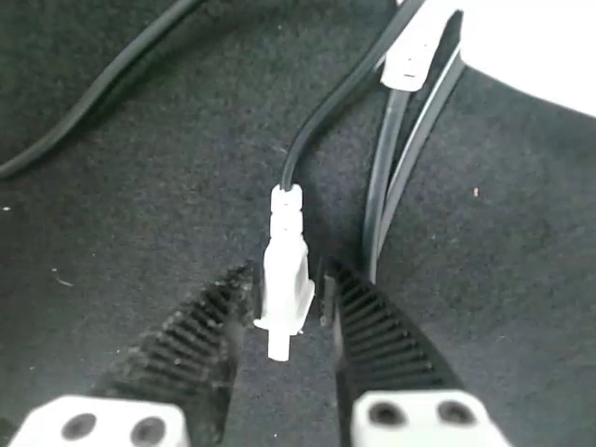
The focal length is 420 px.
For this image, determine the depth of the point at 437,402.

approximately 7.6 cm

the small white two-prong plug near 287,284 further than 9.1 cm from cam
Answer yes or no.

yes

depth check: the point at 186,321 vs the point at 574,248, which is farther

the point at 574,248

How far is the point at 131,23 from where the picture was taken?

approximately 10.0 cm

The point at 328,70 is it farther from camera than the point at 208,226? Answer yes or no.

no

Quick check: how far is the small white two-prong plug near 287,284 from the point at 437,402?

approximately 5.3 cm

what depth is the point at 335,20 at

approximately 9.8 cm

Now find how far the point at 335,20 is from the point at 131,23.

approximately 4.8 cm

